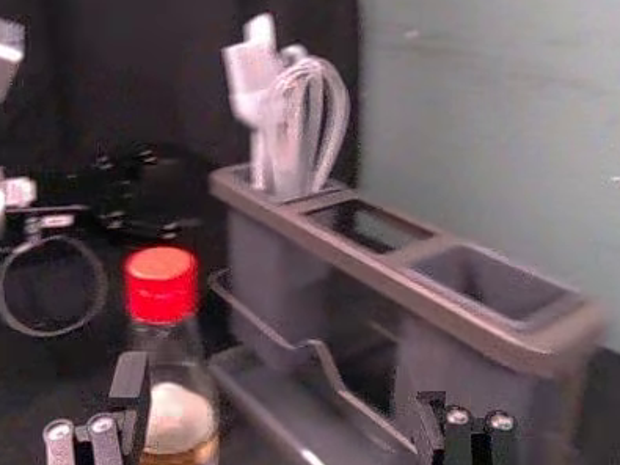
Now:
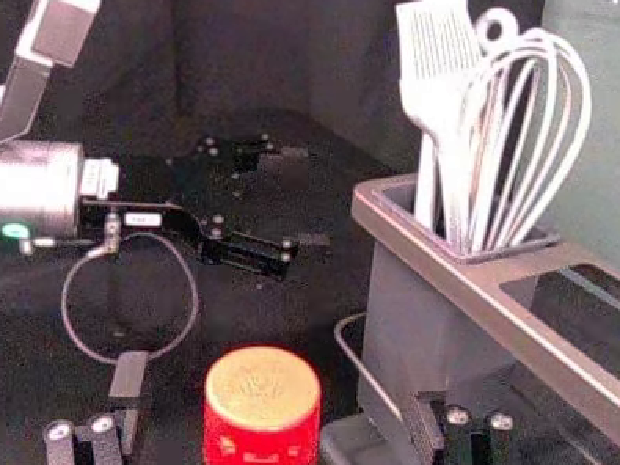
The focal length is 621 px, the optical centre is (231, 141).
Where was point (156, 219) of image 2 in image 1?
[68, 219]
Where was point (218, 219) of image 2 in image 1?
[117, 213]
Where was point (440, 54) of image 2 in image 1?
[257, 77]
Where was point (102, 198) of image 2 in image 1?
[24, 207]
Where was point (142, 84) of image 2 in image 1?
[31, 130]
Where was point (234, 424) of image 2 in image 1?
[150, 277]
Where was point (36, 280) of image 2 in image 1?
out of view
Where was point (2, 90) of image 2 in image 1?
out of view
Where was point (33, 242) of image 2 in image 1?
out of view
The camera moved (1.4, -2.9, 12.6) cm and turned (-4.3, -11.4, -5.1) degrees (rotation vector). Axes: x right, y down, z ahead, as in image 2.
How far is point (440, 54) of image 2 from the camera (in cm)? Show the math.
Match in image 1: (257, 77)
Lens distortion: small
Without the rotation = (257, 77) rotated by (4.3, 11.4, 5.1) degrees = (392, 35)
Parallax in x = 392 - 440 = -48 px
Pixels from centre = 392 - 231 = 161 px
Depth = (focal length * move right - pixels from centre * move ahead) / parallax = (621 * 1.4 - 161 * 12.6) / (-48) = (869.4 - 2028.6) / (-48) = -1159.2 / (-48) = 24.2 cm
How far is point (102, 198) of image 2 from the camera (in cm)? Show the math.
Match in image 1: (24, 207)
Lens distortion: small
Without the rotation = (24, 207) rotated by (4.3, 11.4, 5.1) degrees = (152, 146)
Parallax in y = 146 - 198 = -52 px
Pixels from centre = 146 - 141 = 5 px
Depth = (focal length * move down - pixels from centre * move ahead) / parallax = (621 * (-2.9) - 5 * 12.6) / (-52) = (-1800.9 - 63) / (-52) = -1863.9 / (-52) = 35.8 cm
